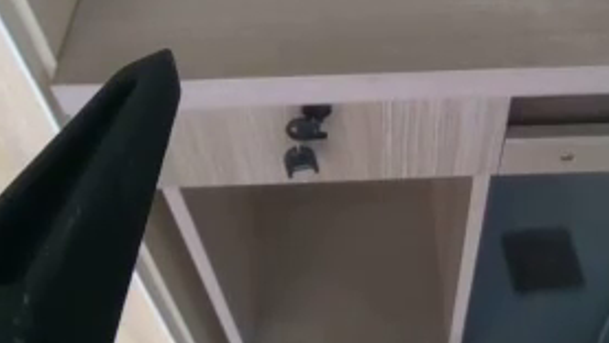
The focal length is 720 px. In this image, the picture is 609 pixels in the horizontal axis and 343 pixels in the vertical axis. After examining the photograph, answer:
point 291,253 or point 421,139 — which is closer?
point 421,139

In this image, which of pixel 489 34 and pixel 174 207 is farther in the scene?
pixel 174 207

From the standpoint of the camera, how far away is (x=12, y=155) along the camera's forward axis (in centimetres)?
53.5

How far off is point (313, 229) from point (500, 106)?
53.6 centimetres

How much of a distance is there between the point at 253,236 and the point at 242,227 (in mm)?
60

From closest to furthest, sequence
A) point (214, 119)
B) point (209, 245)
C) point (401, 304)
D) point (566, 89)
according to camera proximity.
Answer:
point (566, 89) → point (214, 119) → point (209, 245) → point (401, 304)

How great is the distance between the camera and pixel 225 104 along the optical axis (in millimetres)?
483

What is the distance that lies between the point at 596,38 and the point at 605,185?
733 mm

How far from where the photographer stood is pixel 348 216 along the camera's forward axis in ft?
3.333

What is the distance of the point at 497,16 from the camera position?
48.6 cm

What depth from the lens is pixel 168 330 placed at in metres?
0.767

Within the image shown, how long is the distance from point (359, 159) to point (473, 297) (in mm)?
580

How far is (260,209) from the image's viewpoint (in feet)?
3.187

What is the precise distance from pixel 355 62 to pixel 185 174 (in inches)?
6.90

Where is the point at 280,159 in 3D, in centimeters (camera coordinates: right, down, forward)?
(-1.7, -0.9, 54.9)

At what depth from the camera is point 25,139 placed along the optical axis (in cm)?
52.1

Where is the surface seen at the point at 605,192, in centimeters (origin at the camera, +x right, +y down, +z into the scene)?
(47.9, 3.5, 112.7)

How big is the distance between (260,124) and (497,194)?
0.720 meters

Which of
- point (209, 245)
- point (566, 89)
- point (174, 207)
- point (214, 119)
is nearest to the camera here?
point (566, 89)

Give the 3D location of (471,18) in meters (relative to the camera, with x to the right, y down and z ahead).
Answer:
(0.115, -0.105, 0.487)

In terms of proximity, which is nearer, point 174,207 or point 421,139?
point 421,139

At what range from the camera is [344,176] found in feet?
1.886

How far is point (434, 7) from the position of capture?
0.495 m
